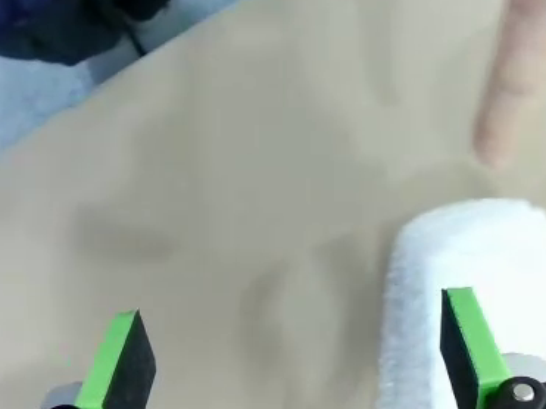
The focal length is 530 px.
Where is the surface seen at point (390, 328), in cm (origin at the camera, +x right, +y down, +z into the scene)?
(6.1, 6.5, 27.0)

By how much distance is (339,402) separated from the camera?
291 millimetres

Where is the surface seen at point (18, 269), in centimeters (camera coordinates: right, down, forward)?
(-13.5, 3.6, 26.1)

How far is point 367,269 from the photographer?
283mm

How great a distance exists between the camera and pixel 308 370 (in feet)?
0.938

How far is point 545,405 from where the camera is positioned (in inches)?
3.54

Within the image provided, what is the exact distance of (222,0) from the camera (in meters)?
1.047

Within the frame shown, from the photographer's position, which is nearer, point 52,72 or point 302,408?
point 302,408

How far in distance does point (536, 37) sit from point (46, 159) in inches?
9.02

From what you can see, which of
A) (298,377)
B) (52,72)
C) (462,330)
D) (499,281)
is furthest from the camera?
(52,72)

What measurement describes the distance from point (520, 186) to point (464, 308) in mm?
193

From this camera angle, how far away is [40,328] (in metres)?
0.266

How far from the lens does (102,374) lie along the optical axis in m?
0.115

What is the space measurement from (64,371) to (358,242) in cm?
17.6

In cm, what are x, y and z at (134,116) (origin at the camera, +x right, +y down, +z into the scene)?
(-6.9, -4.3, 26.0)

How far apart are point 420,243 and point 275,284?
8.5 centimetres

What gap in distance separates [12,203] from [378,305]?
0.666ft

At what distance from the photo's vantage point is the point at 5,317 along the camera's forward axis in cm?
26.3

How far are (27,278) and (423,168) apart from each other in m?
0.220

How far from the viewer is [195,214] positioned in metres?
0.269

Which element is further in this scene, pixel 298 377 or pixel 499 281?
pixel 298 377

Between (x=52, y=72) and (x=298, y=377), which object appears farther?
(x=52, y=72)

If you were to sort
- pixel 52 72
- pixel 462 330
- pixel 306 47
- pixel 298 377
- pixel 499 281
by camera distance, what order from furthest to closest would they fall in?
1. pixel 52 72
2. pixel 298 377
3. pixel 306 47
4. pixel 499 281
5. pixel 462 330
